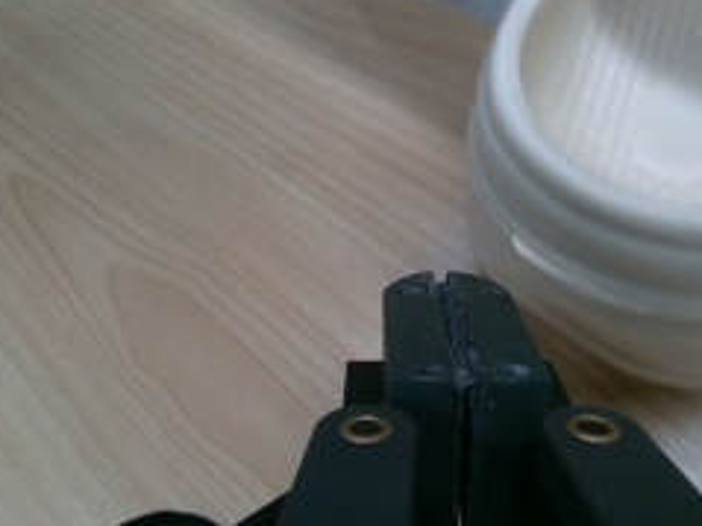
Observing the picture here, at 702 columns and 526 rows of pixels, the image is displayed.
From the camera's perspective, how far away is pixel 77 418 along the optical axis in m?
0.170

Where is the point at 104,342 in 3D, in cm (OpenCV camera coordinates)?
(-6.8, 2.2, 18.0)

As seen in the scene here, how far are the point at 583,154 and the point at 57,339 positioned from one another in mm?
152

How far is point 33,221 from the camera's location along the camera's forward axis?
20.9cm

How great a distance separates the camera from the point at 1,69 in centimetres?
25.1

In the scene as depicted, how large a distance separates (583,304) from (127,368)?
4.67 inches

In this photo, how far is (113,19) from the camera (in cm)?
25.1

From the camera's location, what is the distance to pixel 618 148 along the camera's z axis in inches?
6.34

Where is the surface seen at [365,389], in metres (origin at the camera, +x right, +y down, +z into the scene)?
(0.002, 0.018, 0.090)

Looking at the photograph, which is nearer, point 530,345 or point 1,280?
point 530,345

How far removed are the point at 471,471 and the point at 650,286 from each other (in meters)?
0.061

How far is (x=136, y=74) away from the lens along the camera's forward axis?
232mm

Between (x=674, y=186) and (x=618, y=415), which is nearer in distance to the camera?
(x=618, y=415)

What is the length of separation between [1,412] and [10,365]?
0.014 m

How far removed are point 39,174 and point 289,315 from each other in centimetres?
10.8

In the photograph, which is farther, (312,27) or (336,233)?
(312,27)

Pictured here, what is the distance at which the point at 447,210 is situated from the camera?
0.174 metres

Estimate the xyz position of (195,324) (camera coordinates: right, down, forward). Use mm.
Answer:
(-42, 17, 175)

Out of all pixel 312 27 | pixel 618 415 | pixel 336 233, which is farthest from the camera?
pixel 312 27

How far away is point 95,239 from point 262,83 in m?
0.073

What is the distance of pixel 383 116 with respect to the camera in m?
0.196

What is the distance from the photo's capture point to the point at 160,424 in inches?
6.44

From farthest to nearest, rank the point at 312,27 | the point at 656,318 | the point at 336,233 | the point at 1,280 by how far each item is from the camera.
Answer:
1. the point at 312,27
2. the point at 1,280
3. the point at 336,233
4. the point at 656,318
